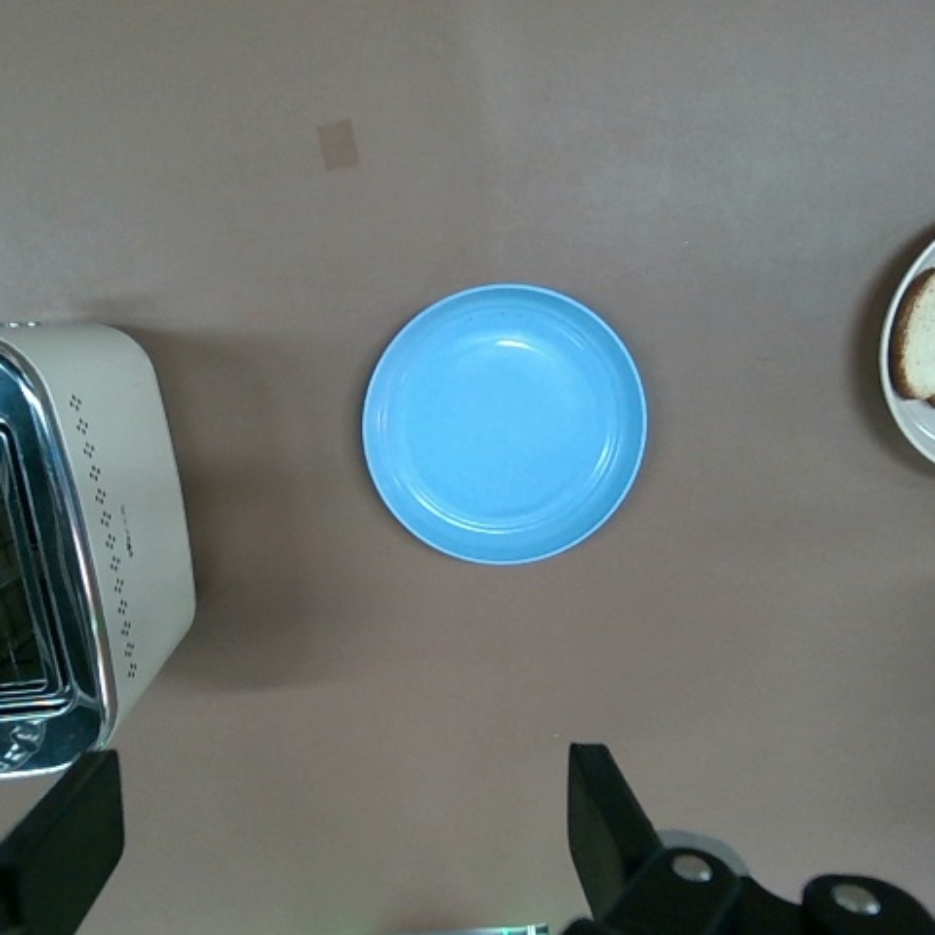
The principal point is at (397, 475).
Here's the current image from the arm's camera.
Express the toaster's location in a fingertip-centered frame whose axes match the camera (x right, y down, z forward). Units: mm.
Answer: (-181, -83, 212)
